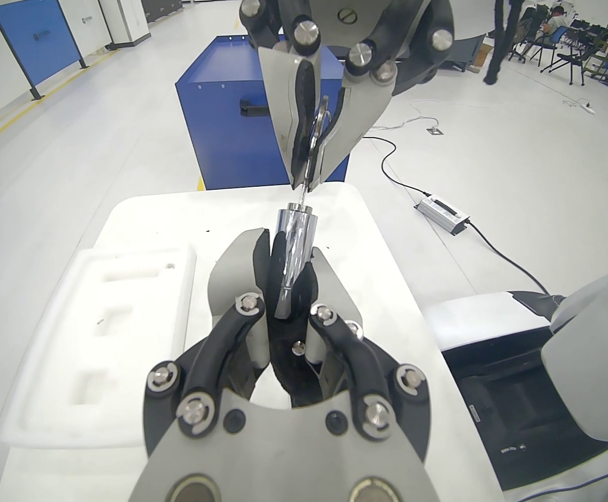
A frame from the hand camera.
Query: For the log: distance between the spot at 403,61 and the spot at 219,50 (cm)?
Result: Approx. 90.2 cm.
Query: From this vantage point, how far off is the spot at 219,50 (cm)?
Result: Approx. 72.8 cm.
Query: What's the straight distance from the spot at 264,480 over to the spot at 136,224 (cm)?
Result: Approx. 59.0 cm.
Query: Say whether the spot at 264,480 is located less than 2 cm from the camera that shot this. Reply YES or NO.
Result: NO.
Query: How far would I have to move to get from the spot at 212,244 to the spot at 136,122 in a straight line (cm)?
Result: Approx. 251.3 cm.
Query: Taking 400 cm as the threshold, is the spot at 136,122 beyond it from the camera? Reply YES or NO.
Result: NO.
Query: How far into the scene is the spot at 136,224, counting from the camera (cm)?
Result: Approx. 50.0 cm.
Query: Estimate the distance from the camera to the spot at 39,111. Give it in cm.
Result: Approx. 238.4 cm.
